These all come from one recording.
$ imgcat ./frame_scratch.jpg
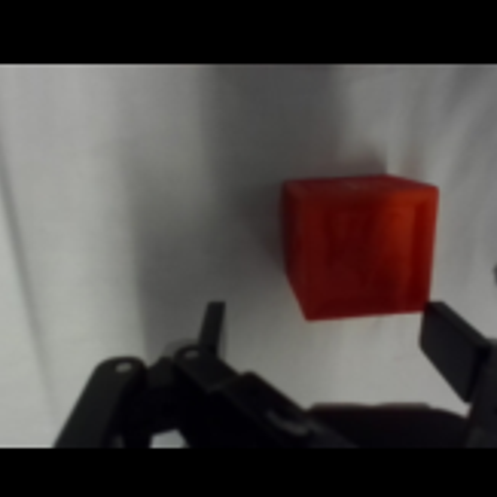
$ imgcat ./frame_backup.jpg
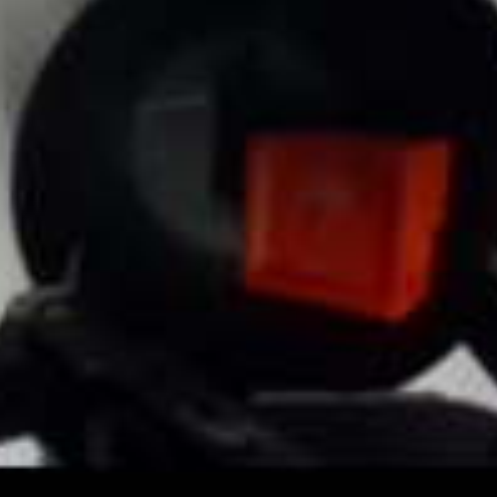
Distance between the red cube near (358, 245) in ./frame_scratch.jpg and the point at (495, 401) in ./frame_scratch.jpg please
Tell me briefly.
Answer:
About 76 mm, straight-line.
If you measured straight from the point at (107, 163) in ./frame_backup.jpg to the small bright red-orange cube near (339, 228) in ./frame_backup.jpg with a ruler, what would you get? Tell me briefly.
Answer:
I get 91 mm.
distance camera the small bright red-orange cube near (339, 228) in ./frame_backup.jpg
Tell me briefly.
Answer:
It's roughly 203 mm from the lens.
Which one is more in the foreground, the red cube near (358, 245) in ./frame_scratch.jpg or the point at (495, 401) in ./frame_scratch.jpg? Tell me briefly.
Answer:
It looks like the point at (495, 401) in ./frame_scratch.jpg is nearer.
